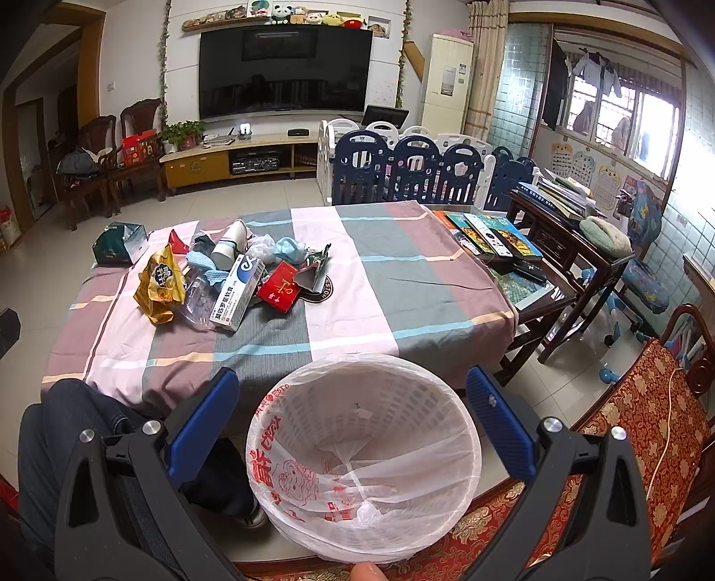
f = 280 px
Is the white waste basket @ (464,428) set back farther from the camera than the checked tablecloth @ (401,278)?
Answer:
No.
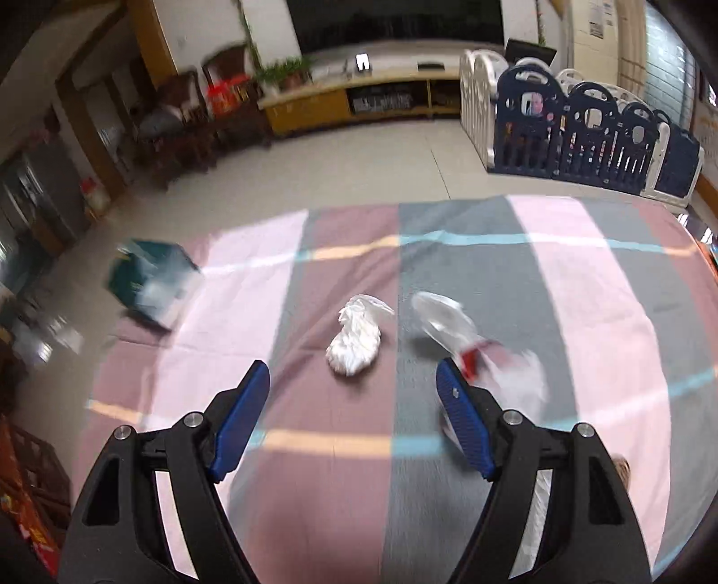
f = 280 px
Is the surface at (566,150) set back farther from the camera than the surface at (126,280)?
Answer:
Yes.
